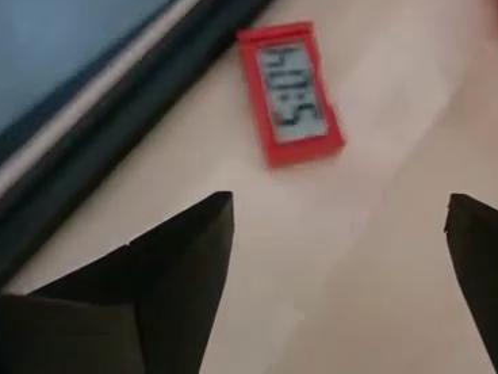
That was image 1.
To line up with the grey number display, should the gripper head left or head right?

Left.

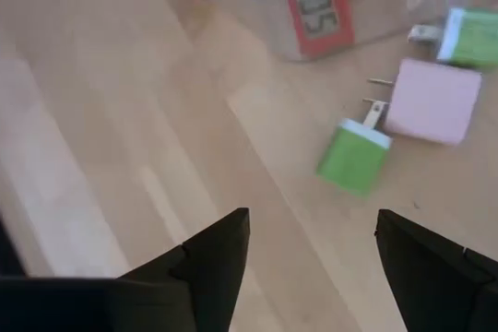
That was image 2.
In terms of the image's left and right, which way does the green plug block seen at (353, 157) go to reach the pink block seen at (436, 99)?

Right.

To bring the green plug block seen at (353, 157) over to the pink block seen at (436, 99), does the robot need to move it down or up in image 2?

Up.

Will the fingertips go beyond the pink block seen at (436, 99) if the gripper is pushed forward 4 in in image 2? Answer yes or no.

Yes.

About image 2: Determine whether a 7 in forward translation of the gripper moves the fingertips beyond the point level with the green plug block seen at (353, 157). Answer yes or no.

Yes.

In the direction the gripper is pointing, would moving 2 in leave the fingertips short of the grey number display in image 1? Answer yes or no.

Yes.

